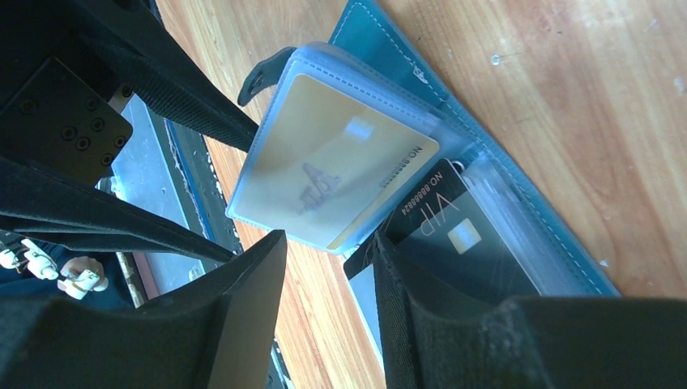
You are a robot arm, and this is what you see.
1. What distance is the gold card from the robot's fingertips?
About 4.0 cm
